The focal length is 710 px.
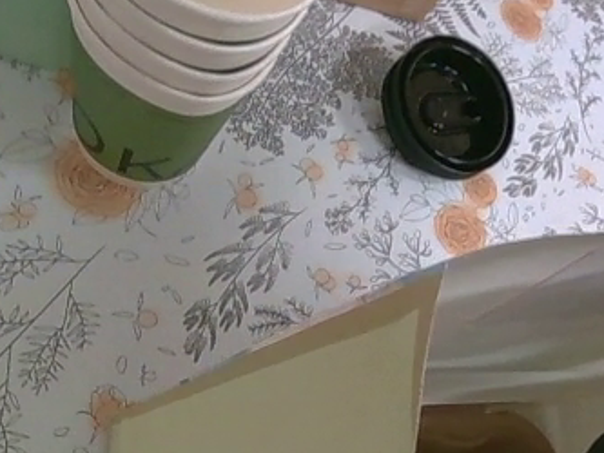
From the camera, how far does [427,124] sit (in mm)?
454

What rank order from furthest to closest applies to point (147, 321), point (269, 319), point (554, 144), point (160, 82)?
point (554, 144), point (269, 319), point (147, 321), point (160, 82)

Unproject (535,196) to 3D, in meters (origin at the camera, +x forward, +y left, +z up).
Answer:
(0.492, -0.167, 0.022)

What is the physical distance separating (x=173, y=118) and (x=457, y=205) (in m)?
0.22

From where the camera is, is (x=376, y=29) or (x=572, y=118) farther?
(x=572, y=118)

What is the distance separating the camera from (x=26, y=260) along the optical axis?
13.65 inches

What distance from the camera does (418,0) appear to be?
1.620 ft

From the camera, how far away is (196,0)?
0.27 meters

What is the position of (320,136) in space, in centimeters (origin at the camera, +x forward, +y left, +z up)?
(44.1, -1.2, 5.4)

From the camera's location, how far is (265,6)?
0.878 feet

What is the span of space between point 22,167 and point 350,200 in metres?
0.18

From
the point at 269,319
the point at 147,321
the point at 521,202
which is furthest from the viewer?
the point at 521,202

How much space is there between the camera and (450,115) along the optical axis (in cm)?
46.2

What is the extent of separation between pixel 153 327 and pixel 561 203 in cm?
30.6

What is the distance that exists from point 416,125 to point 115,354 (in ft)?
0.72

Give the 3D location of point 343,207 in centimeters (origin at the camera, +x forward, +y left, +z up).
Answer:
(42.6, -2.6, 1.1)

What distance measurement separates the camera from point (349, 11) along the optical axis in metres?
0.49

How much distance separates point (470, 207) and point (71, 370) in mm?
266

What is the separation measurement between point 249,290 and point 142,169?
0.08m

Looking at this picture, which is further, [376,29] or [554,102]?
[554,102]

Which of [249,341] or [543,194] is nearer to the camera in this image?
[249,341]

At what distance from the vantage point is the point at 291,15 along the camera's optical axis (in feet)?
0.85

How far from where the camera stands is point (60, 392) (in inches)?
12.88
